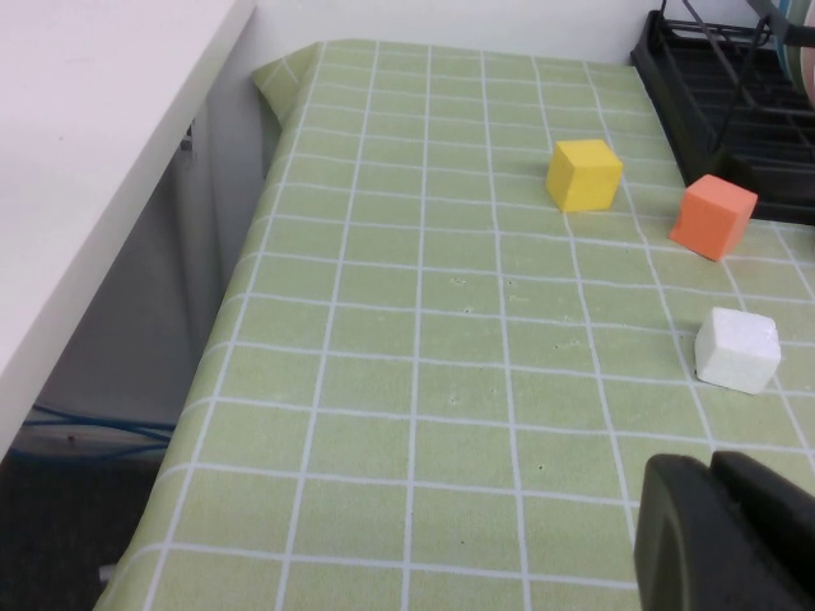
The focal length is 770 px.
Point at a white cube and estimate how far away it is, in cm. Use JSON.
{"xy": [736, 346], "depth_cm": 40.0}
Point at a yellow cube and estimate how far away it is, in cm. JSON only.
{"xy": [583, 175], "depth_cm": 52.6}
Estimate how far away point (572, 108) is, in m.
0.68
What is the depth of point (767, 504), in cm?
9.4
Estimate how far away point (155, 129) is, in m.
0.51
